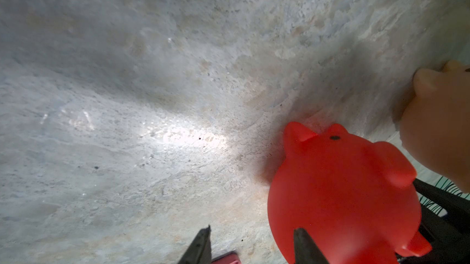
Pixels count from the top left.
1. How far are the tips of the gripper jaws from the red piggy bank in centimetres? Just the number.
6.2
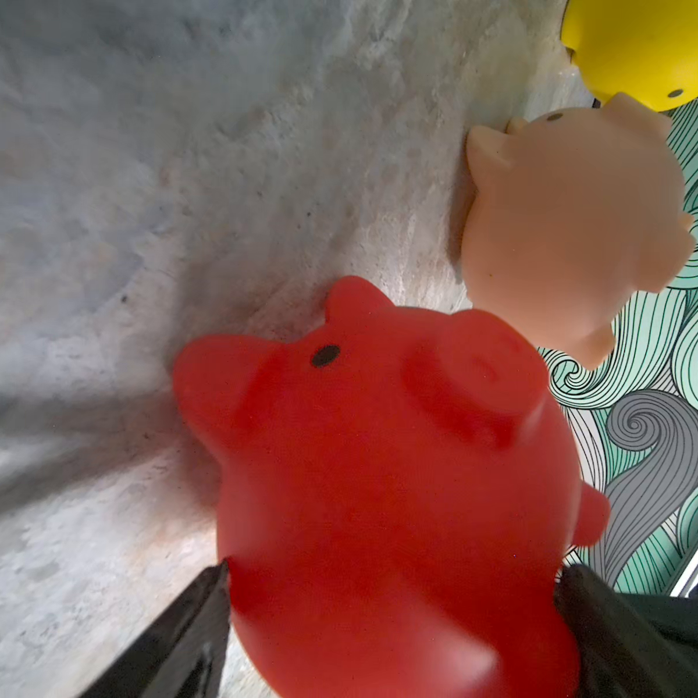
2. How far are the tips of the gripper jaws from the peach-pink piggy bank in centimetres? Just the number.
15.9
